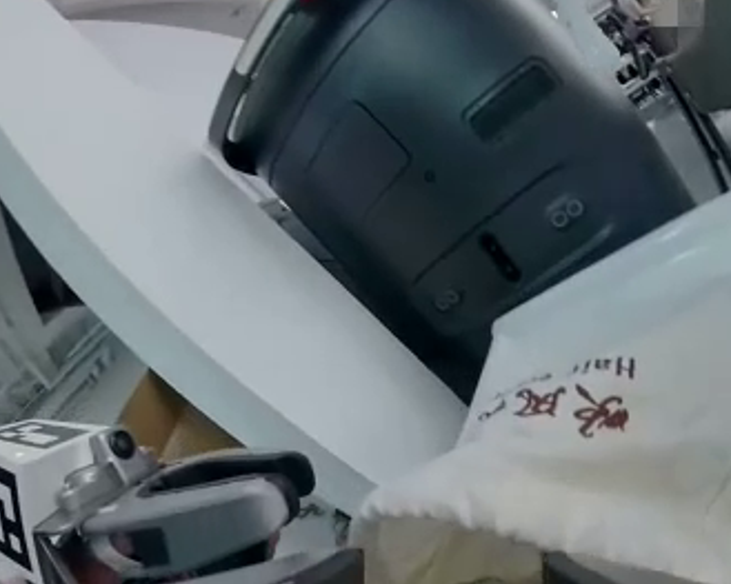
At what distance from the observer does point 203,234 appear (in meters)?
0.503

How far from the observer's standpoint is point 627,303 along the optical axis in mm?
255

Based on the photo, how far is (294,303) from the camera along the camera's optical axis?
0.519 m

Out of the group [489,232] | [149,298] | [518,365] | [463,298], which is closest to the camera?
[518,365]

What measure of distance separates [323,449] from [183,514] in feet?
1.080

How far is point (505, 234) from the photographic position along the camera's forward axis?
0.471 m

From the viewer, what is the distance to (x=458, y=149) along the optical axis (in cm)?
45.6

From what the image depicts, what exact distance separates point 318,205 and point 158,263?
0.273 m

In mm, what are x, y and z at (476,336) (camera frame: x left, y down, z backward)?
(-192, 73, -565)

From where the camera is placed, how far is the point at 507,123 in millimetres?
414

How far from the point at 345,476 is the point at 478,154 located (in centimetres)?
48.0

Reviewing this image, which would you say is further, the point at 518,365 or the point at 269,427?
the point at 269,427

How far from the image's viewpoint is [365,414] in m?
0.475

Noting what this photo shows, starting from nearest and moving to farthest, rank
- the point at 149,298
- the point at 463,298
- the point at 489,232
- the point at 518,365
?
1. the point at 518,365
2. the point at 149,298
3. the point at 489,232
4. the point at 463,298

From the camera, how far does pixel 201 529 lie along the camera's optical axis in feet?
0.365

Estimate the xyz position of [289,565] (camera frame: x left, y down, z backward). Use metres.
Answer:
(0.023, 0.064, -0.066)

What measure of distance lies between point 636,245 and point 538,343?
0.483 feet

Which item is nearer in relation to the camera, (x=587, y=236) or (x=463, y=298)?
(x=587, y=236)

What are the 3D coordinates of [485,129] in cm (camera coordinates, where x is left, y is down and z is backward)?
(-14.6, -22.2, -43.0)

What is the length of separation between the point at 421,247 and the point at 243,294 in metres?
0.273

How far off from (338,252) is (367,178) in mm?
150

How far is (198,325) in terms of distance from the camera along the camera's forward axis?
16.84 inches

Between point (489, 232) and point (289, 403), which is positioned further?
point (489, 232)
